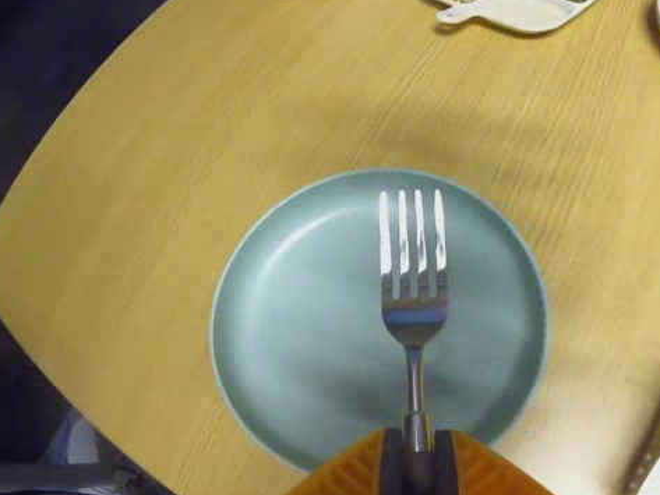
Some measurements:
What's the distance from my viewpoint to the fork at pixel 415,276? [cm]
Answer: ~16.6 cm
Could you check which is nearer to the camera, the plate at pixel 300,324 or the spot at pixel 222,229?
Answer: the plate at pixel 300,324
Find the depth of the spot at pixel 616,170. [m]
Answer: ~0.257 m
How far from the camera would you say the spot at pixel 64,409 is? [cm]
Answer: ~96.1 cm
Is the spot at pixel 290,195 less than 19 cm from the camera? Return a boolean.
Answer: false
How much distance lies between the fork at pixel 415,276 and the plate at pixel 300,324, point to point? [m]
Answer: ~0.134 m
